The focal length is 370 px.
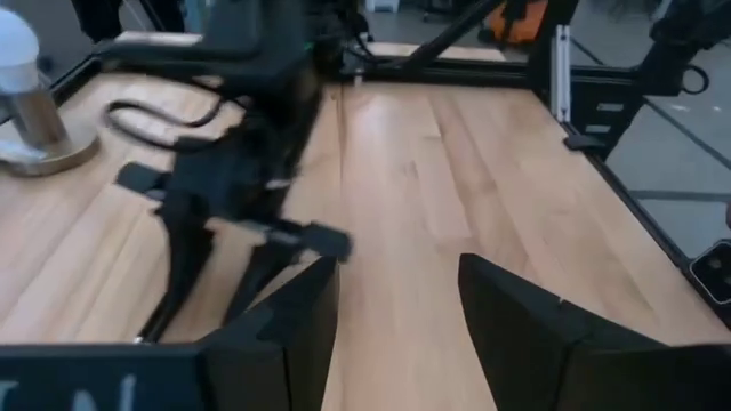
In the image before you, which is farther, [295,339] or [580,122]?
[580,122]

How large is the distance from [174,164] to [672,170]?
8.360 feet

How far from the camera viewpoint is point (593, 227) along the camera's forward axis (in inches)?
15.76

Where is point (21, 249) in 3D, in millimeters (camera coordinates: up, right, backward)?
(-36, -311, -328)

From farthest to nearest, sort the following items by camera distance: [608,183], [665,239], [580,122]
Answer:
1. [580,122]
2. [608,183]
3. [665,239]

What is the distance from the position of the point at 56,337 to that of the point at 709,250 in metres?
0.547

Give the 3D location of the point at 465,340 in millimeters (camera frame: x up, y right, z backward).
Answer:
(-105, 77, -294)

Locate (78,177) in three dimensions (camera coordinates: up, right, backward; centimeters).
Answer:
(3.5, -31.8, -40.1)

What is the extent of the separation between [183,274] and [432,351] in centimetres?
20.3

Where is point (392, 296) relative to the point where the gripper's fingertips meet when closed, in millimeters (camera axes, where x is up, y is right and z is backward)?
(-56, 11, -211)

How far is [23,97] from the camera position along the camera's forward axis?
37.0 cm

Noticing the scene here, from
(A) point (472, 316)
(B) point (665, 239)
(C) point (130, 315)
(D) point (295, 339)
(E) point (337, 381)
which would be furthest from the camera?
(B) point (665, 239)

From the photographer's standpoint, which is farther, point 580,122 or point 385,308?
point 580,122

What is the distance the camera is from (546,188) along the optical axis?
44.6cm

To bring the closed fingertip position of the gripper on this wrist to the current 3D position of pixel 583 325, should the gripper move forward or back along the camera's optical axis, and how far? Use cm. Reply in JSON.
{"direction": "back", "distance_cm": 4.6}

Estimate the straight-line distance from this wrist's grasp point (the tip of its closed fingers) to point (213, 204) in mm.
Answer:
163

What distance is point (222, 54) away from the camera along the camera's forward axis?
0.651 ft

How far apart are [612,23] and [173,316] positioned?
4.396 meters

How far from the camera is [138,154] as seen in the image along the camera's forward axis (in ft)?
1.441

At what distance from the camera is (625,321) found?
0.317 meters

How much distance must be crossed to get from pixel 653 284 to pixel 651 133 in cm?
253.3

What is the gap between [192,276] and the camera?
0.302 m

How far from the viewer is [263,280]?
11.15 inches

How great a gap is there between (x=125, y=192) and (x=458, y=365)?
14.61 inches

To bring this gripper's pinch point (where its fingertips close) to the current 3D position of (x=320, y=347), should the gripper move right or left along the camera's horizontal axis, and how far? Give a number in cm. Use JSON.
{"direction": "left", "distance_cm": 2.1}

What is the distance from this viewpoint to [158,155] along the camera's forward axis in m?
0.440
